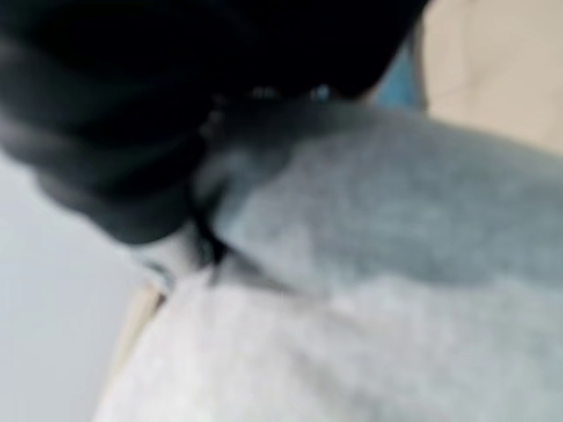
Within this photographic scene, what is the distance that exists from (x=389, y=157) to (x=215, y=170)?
44 millimetres

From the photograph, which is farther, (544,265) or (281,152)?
(281,152)

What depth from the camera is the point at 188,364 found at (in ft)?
0.216

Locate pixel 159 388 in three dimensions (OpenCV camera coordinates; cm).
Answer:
(-2.7, 4.0, 6.8)

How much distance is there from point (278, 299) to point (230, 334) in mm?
14

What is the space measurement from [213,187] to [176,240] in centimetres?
1.8

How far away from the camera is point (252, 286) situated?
0.234 ft

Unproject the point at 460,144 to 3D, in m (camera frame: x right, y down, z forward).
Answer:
(0.045, -0.019, 0.065)

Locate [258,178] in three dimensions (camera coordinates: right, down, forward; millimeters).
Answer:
(-3, -12, 72)

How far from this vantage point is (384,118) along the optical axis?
0.070m

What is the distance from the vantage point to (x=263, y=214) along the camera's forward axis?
0.229 ft

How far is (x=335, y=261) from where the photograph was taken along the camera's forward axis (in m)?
0.063

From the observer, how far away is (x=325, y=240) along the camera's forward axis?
6.4cm

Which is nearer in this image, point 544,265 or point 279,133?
point 544,265

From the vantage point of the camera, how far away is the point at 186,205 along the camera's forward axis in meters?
0.074

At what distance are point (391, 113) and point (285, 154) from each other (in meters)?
0.029

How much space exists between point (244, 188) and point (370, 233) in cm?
3.3

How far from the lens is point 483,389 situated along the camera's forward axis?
0.049 m

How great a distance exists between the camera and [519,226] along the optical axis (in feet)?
0.182

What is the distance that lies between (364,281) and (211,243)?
0.046 metres
